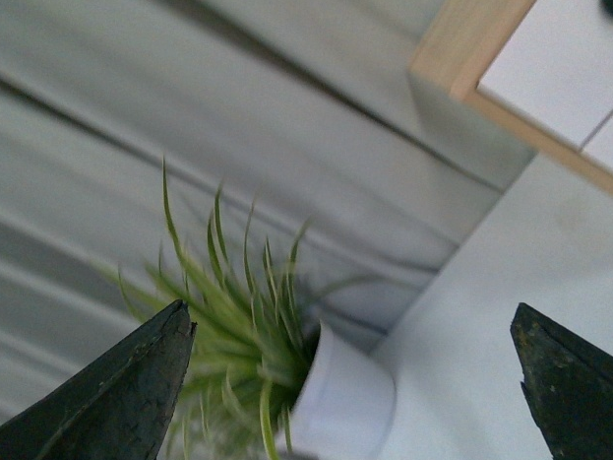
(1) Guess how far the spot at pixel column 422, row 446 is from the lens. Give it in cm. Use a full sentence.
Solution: The z-distance from the camera to the spot at pixel column 422, row 446 is 43.7 centimeters.
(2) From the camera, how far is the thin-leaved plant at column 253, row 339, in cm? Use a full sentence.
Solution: The thin-leaved plant at column 253, row 339 sits 48.7 centimeters from the camera.
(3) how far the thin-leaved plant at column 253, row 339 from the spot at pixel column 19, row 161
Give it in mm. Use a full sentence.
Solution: The distance separating the thin-leaved plant at column 253, row 339 and the spot at pixel column 19, row 161 is roughly 390 millimeters.
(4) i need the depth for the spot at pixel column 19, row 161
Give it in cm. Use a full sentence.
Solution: The spot at pixel column 19, row 161 appears at a camera distance of 52.1 centimeters.
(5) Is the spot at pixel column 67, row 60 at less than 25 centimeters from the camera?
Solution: no
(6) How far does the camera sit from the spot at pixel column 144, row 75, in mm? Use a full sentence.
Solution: The spot at pixel column 144, row 75 lies at roughly 473 millimeters from the camera.
